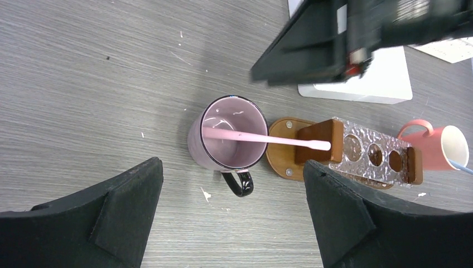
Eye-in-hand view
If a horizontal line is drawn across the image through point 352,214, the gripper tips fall above it.
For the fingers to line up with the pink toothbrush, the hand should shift 3.0 centimetres to the left.
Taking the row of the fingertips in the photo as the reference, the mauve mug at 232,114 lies above it.
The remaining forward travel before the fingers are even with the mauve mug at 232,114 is 14.7 centimetres.
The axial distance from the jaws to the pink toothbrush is 12.0 centimetres.
